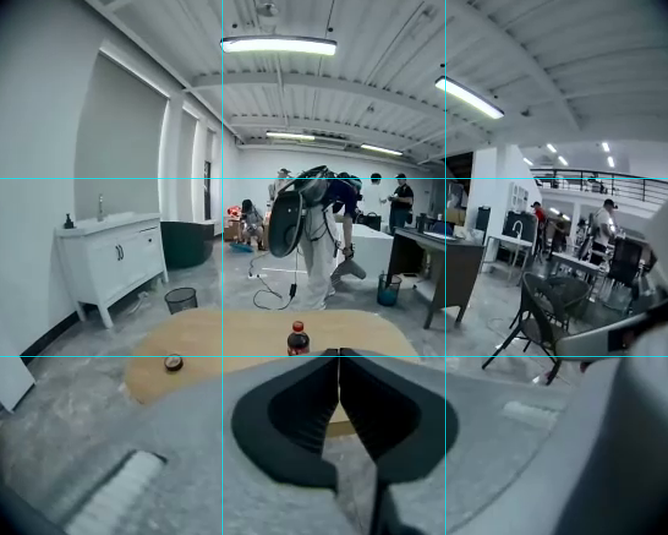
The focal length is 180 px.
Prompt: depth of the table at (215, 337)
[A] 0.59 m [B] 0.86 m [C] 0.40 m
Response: A

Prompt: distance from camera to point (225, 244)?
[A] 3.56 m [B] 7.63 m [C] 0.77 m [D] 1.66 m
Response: A

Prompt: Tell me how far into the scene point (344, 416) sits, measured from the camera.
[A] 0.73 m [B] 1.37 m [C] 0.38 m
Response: C

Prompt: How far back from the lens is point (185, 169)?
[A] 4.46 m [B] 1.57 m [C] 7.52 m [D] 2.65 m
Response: D

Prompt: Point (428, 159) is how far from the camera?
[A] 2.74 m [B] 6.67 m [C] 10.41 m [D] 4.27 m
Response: D

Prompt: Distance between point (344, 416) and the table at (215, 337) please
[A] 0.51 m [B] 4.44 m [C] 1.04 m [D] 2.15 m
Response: A

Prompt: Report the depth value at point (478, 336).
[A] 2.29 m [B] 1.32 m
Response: B

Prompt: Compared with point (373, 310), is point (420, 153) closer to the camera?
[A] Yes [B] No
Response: B

